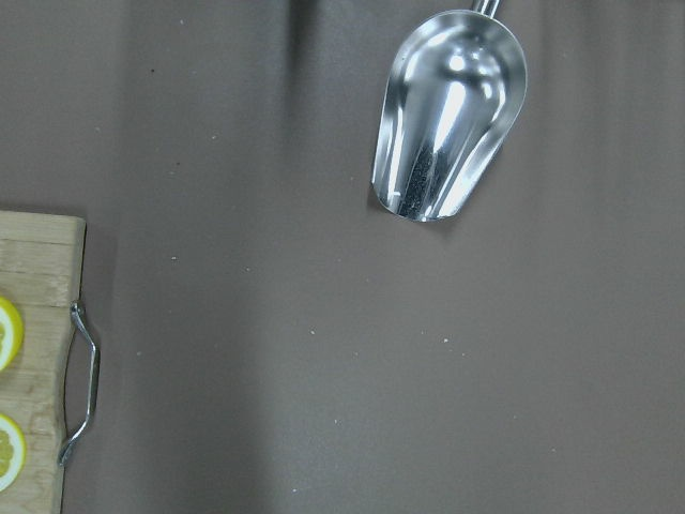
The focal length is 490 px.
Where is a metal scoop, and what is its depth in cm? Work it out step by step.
Pixel: (455, 91)
Edges: (386, 98), (514, 120)
Size in pixels = √((514 − 386)² + (120 − 98)²) = 130 px
Actual size ≈ 9.4 cm
Depth = focal length × actual size / size in pixels = 490 × 9.4 / 130 = 35.4 cm
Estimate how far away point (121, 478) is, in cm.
36.2
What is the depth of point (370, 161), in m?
0.38
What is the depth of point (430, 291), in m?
0.38
